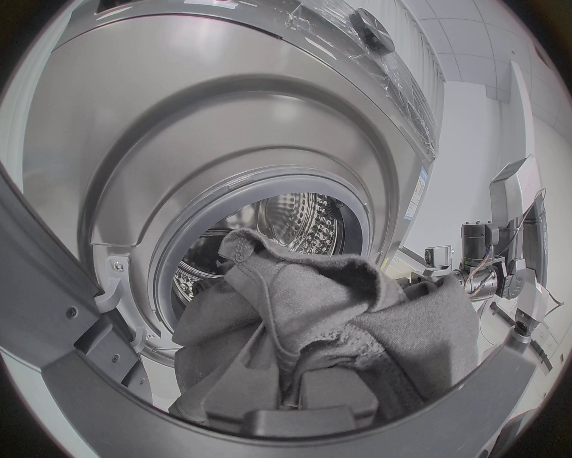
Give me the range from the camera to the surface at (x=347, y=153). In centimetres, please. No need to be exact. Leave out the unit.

14

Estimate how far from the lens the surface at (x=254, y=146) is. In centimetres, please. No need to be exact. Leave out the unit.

11

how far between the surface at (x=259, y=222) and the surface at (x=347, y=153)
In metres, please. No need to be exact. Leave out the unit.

0.35

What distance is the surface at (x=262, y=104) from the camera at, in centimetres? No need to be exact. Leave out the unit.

9

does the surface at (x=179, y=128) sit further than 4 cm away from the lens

yes

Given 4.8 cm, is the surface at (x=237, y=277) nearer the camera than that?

no

